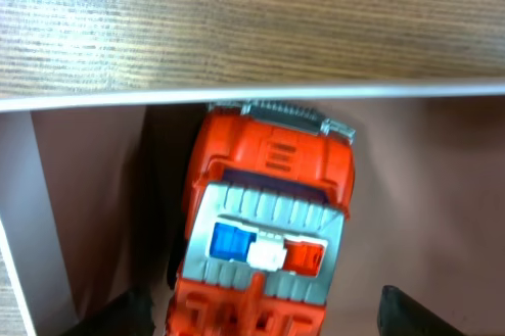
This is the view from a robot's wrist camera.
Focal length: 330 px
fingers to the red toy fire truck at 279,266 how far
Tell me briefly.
Straight-line range from the fingertips to the red toy fire truck at 279,266: 0.7 inches.

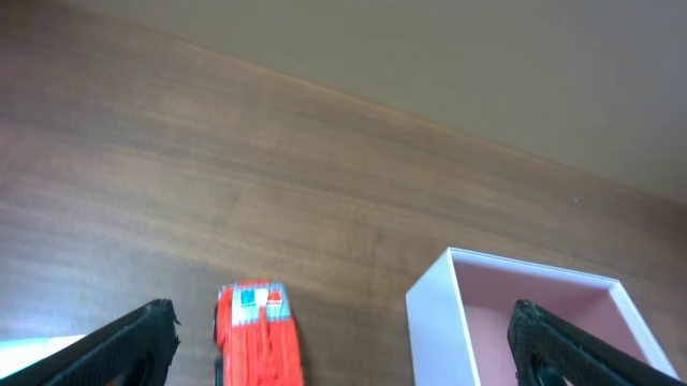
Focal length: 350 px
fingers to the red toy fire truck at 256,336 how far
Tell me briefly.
Straight-line range from the fingertips to the red toy fire truck at 256,336: 6.3 inches.

